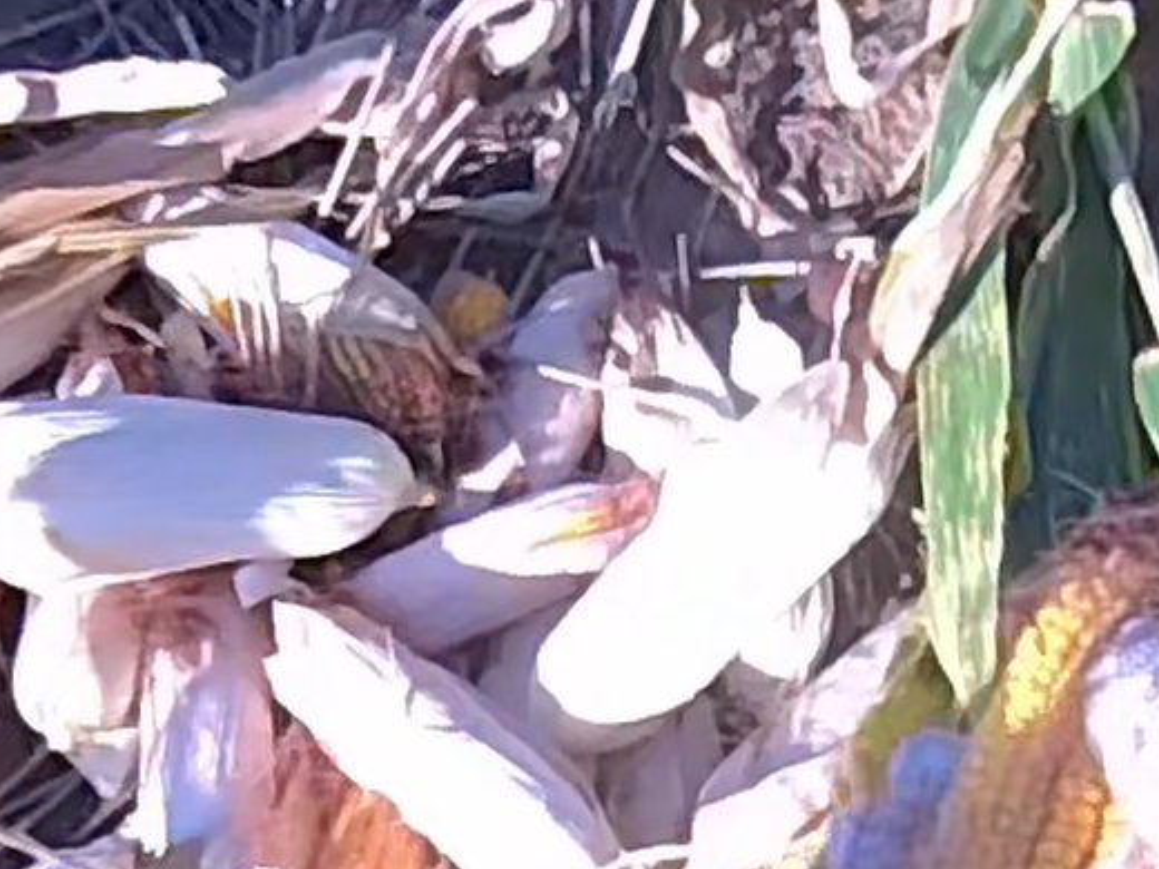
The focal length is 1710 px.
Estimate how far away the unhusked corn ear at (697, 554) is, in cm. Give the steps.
Opposite edges: (539, 727), (894, 384)
Real span ≈ 23.3 cm
Apparent span = √((894 - 539)² + (727 - 384)²) = 494 px
Depth = focal length · real span / apparent span = 1710 · 23.3 / 494 = 80.7 cm
